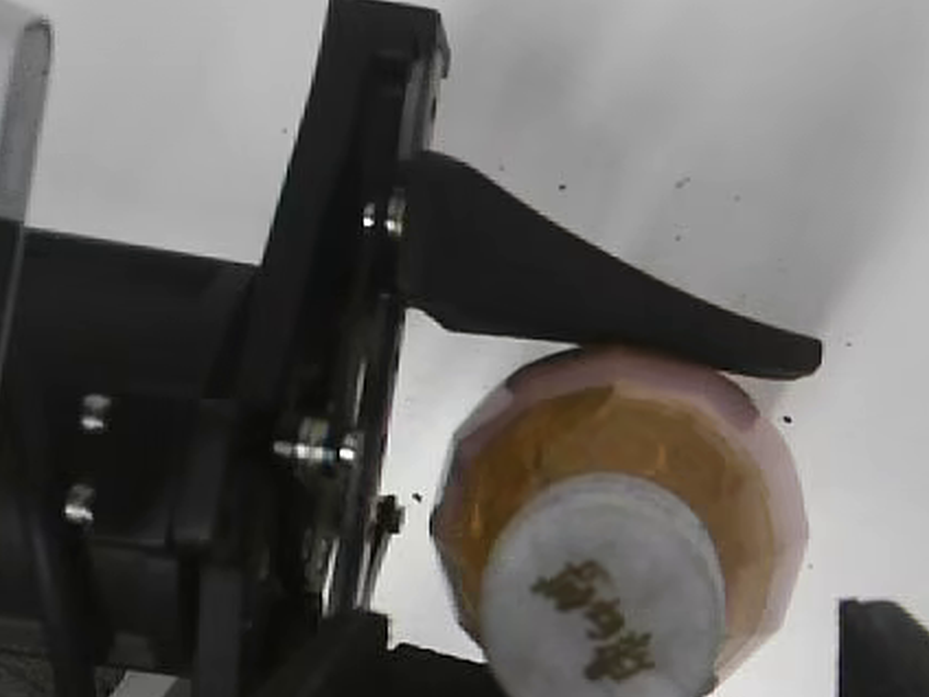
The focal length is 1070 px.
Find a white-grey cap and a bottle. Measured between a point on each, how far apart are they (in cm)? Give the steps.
White-grey cap: pixel (603, 603), depth ≈ 12.2 cm
Bottle: pixel (616, 524), depth ≈ 12.3 cm
Offset in the image plane ≈ 0.9 cm
Depth offset = 12.3 - 12.2 = 0.1 cm
Straight-line distance = sqrt(offset in the image plane^2 + depth offset^2) = sqrt(0.9^2 + 0.1^2) = 0.9 cm
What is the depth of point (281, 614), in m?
0.166
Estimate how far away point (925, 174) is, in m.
0.326
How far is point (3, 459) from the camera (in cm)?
13.9
